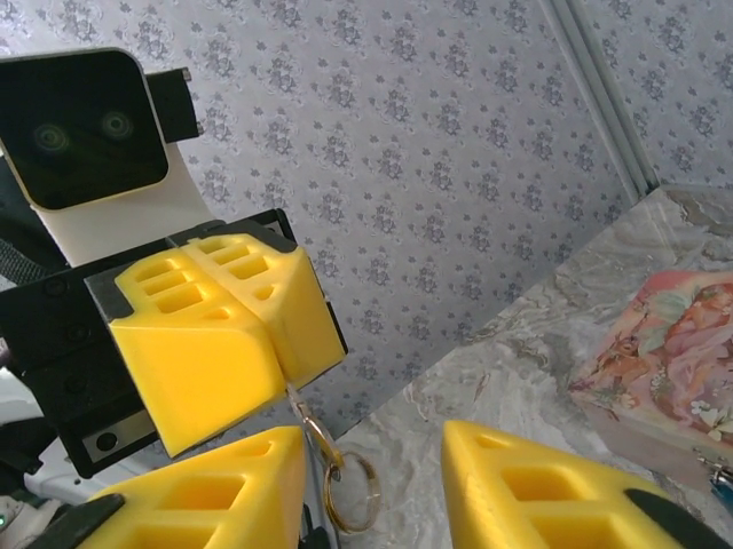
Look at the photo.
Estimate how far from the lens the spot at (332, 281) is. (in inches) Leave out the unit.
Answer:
28
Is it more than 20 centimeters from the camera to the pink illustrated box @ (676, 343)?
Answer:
yes
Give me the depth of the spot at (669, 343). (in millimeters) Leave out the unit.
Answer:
386
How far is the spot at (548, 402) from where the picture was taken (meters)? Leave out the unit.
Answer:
0.53
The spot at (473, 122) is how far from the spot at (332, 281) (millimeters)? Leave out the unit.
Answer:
333
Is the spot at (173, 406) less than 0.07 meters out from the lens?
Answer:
no
